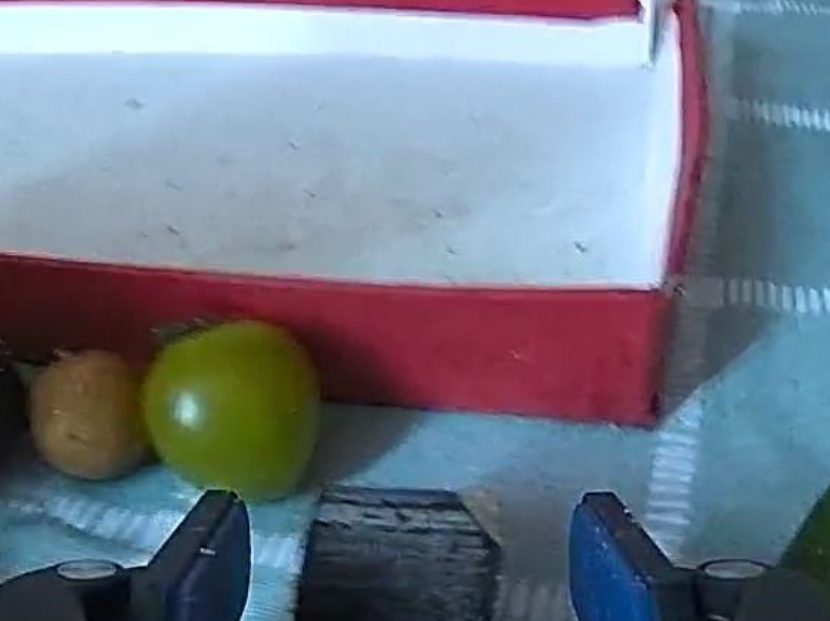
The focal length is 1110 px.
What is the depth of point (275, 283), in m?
0.215
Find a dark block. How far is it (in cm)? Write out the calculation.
Location: (389, 598)
Endpoints: (294, 589), (495, 603)
Apparent size = sqrt((495 - 294)^2 + (603 - 589)^2) = 201 px
Actual size ≈ 2.9 cm
Distance from the camera = focal length * actual size / apparent size = 1110 * 2.9 / 201 = 16.0 cm
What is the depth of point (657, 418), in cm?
22.3
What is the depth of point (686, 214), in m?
0.237
